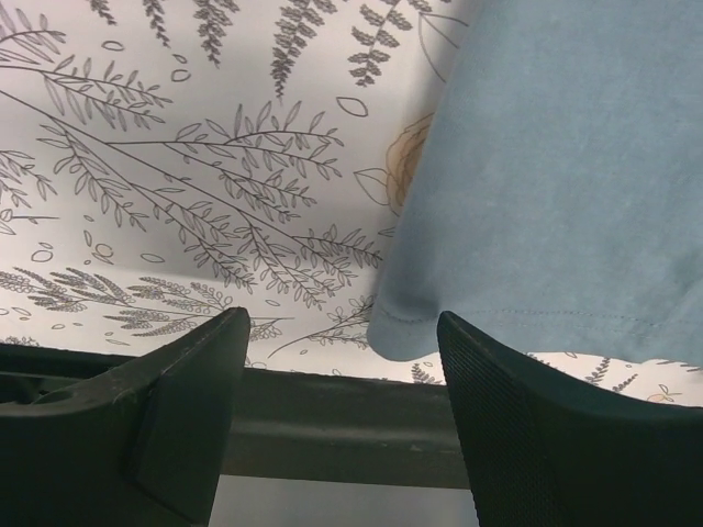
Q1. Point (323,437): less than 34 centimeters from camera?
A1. yes

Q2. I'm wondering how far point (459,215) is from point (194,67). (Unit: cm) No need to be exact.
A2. 9 centimeters

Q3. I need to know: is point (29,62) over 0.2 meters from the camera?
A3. no

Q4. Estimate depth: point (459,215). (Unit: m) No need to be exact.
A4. 0.14 meters

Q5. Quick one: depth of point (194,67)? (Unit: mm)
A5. 111 millimeters

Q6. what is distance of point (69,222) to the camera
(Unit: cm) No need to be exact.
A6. 14 centimeters

